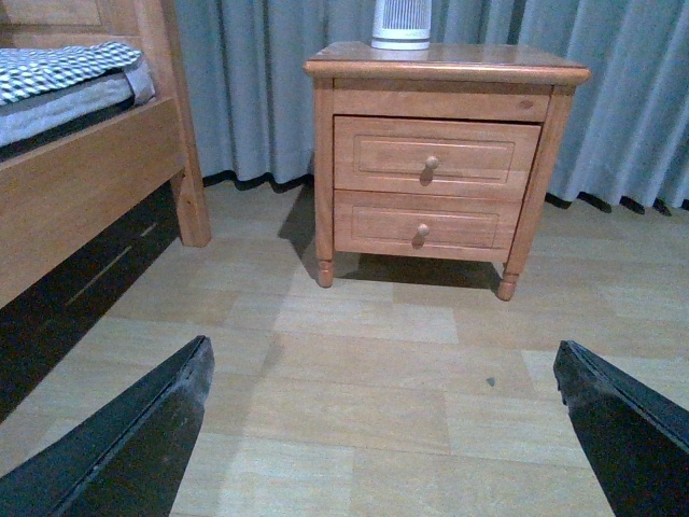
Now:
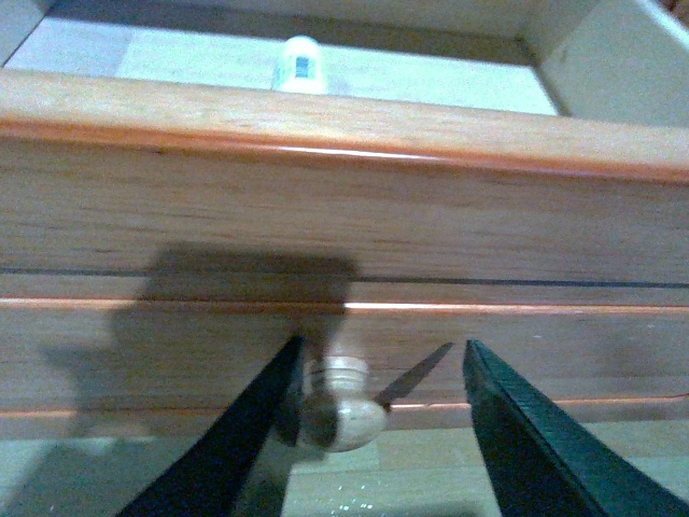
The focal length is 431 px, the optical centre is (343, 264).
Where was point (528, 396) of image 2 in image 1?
on the gripper
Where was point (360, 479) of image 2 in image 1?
out of view
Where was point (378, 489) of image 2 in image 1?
out of view
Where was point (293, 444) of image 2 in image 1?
on the gripper
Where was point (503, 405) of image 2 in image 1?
on the gripper
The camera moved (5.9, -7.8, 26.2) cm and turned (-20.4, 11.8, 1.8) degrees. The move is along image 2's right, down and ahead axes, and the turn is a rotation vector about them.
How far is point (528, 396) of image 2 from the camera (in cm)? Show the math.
Match in image 1: it moves with the camera, so can't triangulate
Estimated depth ≈ 7.8 cm
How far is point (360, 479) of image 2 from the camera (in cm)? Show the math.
Match in image 1: out of view, so can't triangulate
Estimated depth ≈ 42.7 cm
